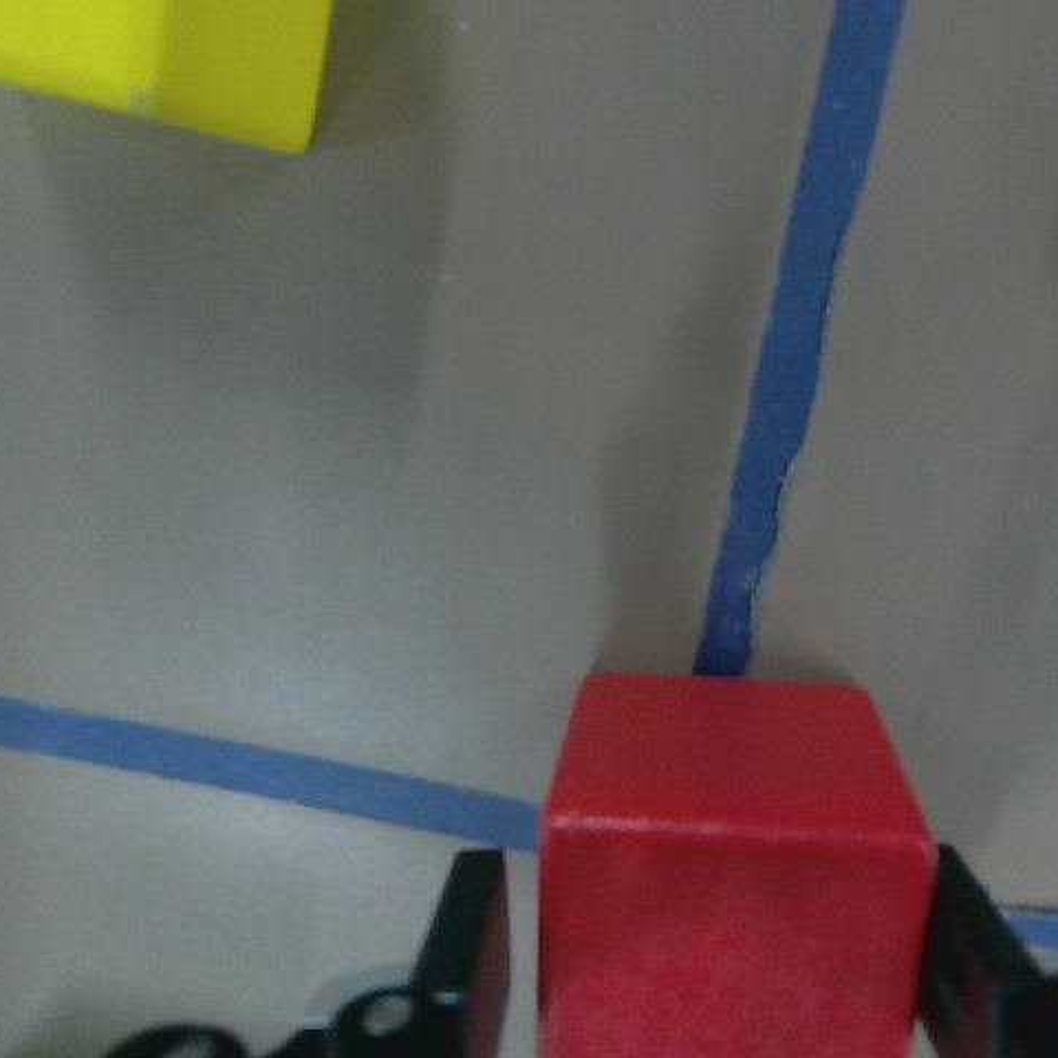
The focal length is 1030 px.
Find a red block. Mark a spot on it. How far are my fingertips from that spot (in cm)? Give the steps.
Where the fingertips would meet: pixel (701, 898), depth: about 16.0 cm
Red block: pixel (741, 849), depth: about 12.5 cm
Ahead = object depth - fingertip depth = 12.5 - 16.0 = -3.5 cm
Right of the fingertips: about 0.2 cm
Down from the fingertips: about -1.8 cm
Straight-line distance = sqrt(ahead^2 + right^2 + down^2) = sqrt((-3.5)^2 + 0.2^2 + (-1.8)^2) = 3.9 cm
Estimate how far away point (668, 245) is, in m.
0.157
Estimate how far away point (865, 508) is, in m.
0.164
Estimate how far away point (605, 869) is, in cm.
12.7
